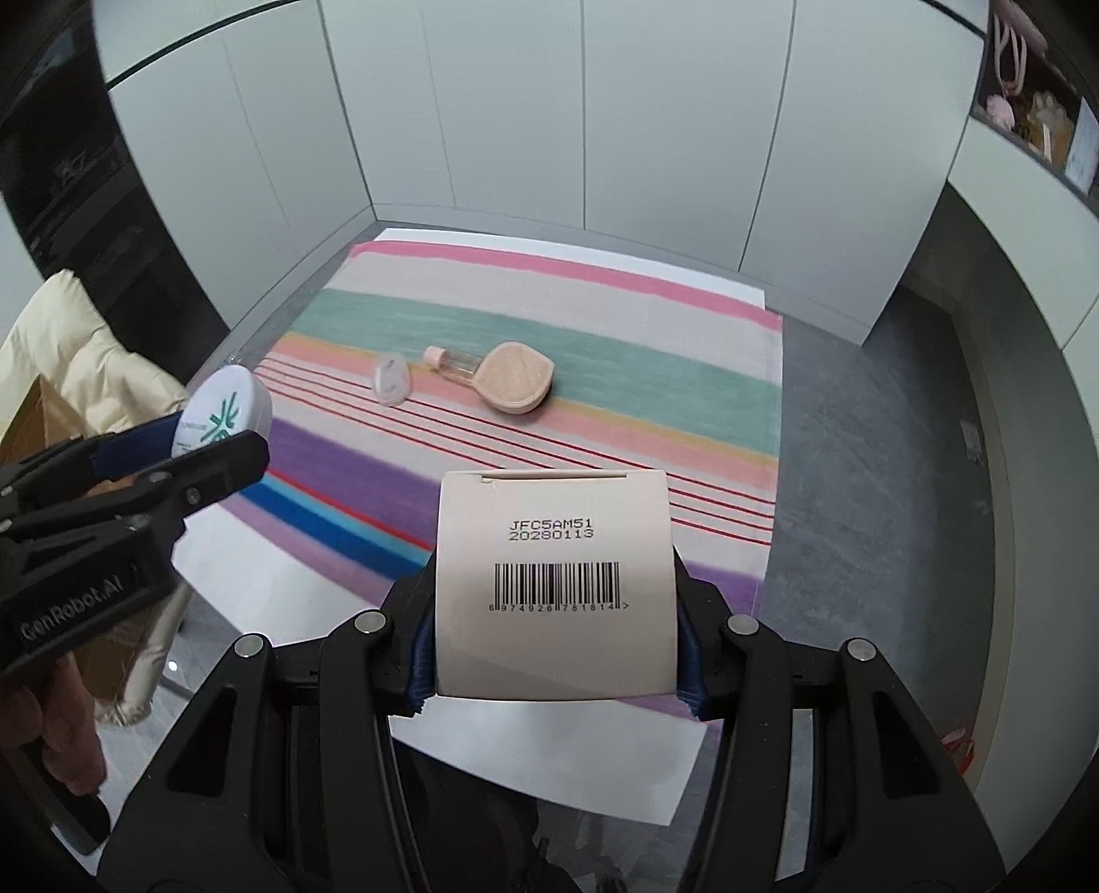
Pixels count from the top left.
[request] Measure the barcode for me, longest side. In millimeters, please. A rough figure will do. Write numbers in words.
[reply] Twenty-six millimetres
[request] how far the striped cloth near 670,373 from the barcode near 578,584
In millimeters, please. A rough figure will do. Write numbers in words.
[reply] Three hundred thirty-five millimetres
[request] Camera-to-striped cloth range, in millimeters? A rough figure will do. Write numbers in words.
[reply] Three hundred eighty-seven millimetres
